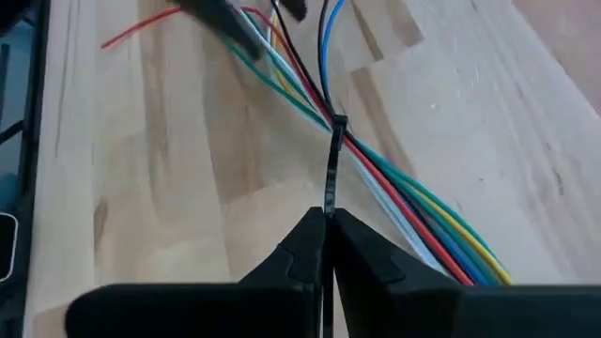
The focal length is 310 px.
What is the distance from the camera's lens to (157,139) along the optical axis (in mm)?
194

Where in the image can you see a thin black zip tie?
(331,164)

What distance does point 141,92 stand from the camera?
0.212 meters

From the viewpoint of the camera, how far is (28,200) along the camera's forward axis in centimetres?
21.0

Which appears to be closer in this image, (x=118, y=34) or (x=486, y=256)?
(x=486, y=256)

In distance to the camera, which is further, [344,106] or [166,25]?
[166,25]

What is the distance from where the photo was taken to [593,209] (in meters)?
0.115

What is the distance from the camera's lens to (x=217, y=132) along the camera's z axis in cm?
18.1

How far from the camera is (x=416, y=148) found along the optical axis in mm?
143

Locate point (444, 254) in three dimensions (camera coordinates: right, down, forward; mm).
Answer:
(58, 34, 122)

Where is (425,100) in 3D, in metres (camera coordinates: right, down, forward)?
(0.061, -0.034, 0.149)

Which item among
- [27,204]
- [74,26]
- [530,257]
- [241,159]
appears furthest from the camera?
[74,26]

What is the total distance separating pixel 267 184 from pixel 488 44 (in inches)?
5.15

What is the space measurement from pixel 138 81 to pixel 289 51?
0.116 metres

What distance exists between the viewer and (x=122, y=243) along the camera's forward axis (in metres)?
0.176

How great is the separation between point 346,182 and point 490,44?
9.8 cm

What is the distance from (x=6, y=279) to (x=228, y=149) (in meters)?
0.153

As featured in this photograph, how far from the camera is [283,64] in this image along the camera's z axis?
0.180 meters
